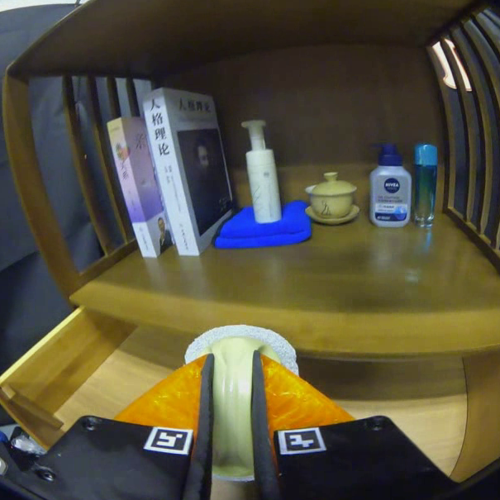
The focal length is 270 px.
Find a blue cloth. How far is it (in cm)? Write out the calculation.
Position in the image: (242, 234)
Edges: (219, 232), (310, 220)
Size in pixels = √((310 - 219)² + (232 - 220)²) = 92 px
Actual size ≈ 13.1 cm
Depth = focal length · actual size / size in pixels = 270 · 13.1 / 92 = 38.4 cm
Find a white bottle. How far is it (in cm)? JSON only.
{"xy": [388, 178], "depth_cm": 32.7}
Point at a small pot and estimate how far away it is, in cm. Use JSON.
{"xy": [330, 195], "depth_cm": 36.9}
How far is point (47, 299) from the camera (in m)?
0.729
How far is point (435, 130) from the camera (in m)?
0.326
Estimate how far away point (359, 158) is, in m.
0.410
